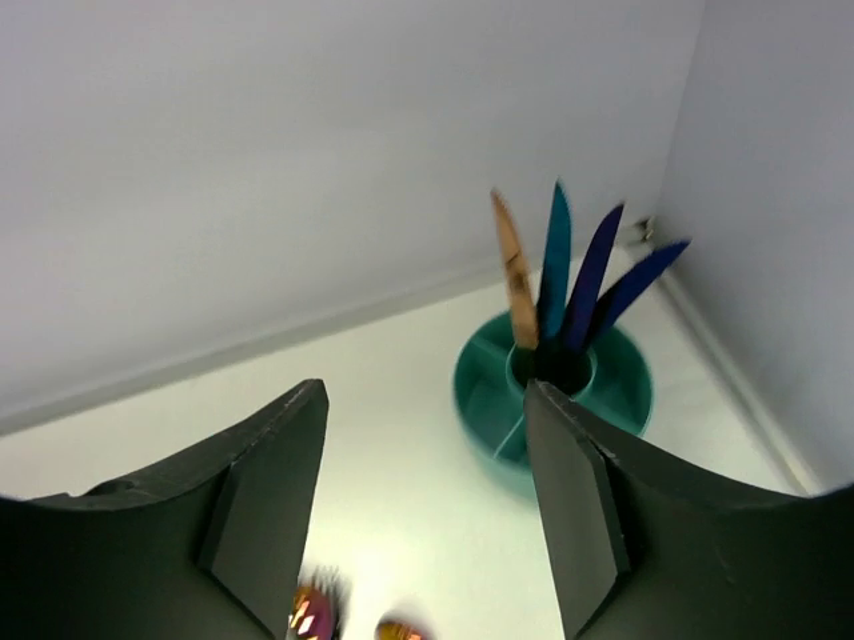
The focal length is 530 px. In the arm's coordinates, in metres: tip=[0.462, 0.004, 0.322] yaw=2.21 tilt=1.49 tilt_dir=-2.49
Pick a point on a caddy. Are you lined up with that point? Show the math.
Caddy: at (617, 384)
Going straight down, the gripper lands at: (494, 586)
Offset right in the image ≈ 0.112 m
Offset up in the image ≈ 0.135 m
Image right, in the arm's axes = (cos(yaw), sin(yaw)) = (cos(2.21), sin(2.21)) = (-0.597, 0.803)
Image up, in the arm's axes = (-sin(yaw), cos(yaw)) = (-0.803, -0.597)
Move = offset right · image right + offset up · image up = 0.112 · (-0.597, 0.803) + 0.135 · (-0.803, -0.597) = (-0.175, 0.009) m
Goal = tip + move = (0.462, 0.004) + (-0.175, 0.009) = (0.287, 0.013) m
Length of the move = √((-0.175)² + 0.009²) = 0.175 m
Lined up (within 0.02 m)? 0.175 ≥ 0.02, so no
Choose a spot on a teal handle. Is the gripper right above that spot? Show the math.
Teal handle: at (554, 254)
Going straight down, the gripper lands at: (494, 586)
Offset right in the image ≈ 0.064 m
Offset up in the image ≈ 0.170 m
Image right, in the arm's axes = (cos(yaw), sin(yaw)) = (cos(2.21), sin(2.21)) = (-0.597, 0.803)
Image up, in the arm's axes = (-sin(yaw), cos(yaw)) = (-0.803, -0.597)
Move = offset right · image right + offset up · image up = 0.064 · (-0.597, 0.803) + 0.170 · (-0.803, -0.597) = (-0.175, -0.050) m
Goal = tip + move = (0.462, 0.004) + (-0.175, -0.050) = (0.287, -0.046) m
Length of the move = √((-0.175)² + (-0.050)²) = 0.182 m
Lined up (within 0.02 m)? 0.182 ≥ 0.02, so no
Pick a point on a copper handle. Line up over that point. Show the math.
Copper handle: at (511, 267)
Going straight down, the gripper lands at: (494, 586)
Offset right in the image ≈ 0.035 m
Offset up in the image ≈ 0.160 m
Image right, in the arm's axes = (cos(yaw), sin(yaw)) = (cos(2.21), sin(2.21)) = (-0.597, 0.803)
Image up, in the arm's axes = (-sin(yaw), cos(yaw)) = (-0.803, -0.597)
Move = offset right · image right + offset up · image up = 0.035 · (-0.597, 0.803) + 0.160 · (-0.803, -0.597) = (-0.149, -0.067) m
Goal = tip + move = (0.462, 0.004) + (-0.149, -0.067) = (0.313, -0.063) m
Length of the move = √((-0.149)² + (-0.067)²) = 0.163 m
Lined up before moving (within 0.02 m)? 0.163 ≥ 0.02, so no
